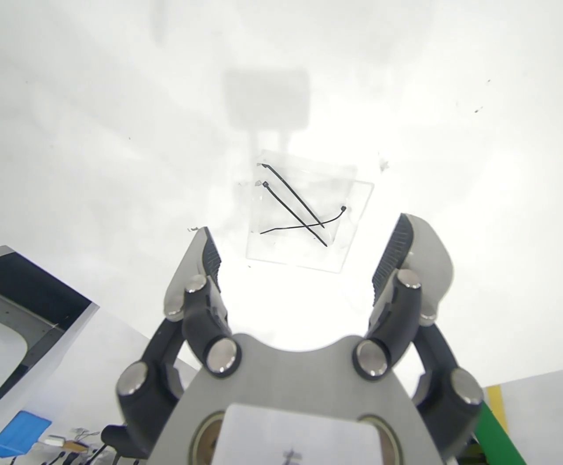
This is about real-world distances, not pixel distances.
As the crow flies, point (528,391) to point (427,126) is 2.717 m.
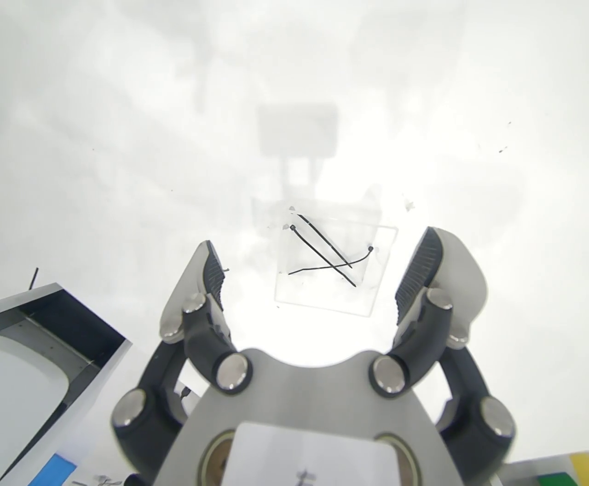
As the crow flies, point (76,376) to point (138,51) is 0.619 m.
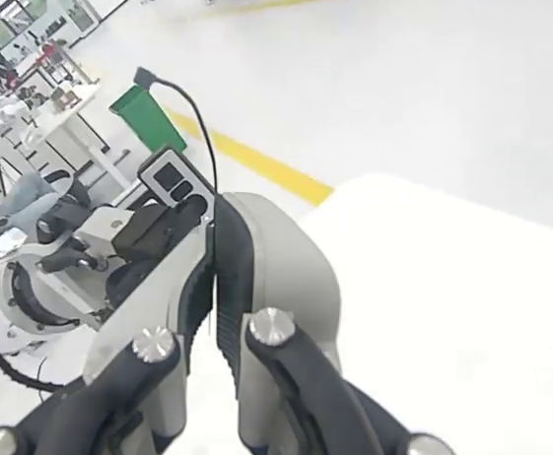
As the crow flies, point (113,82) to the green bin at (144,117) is 2.558 m.
